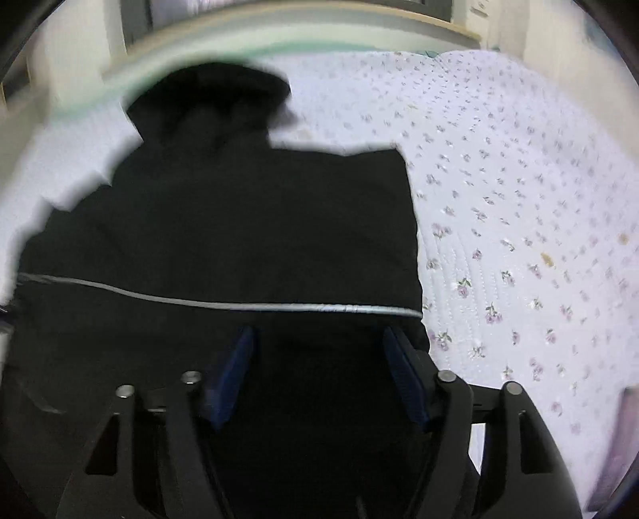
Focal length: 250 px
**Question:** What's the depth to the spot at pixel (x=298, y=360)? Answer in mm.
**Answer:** 131

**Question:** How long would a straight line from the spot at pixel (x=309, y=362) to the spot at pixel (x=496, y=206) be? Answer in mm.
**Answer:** 325

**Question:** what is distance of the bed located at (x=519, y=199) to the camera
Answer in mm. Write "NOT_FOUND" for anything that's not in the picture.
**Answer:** 277

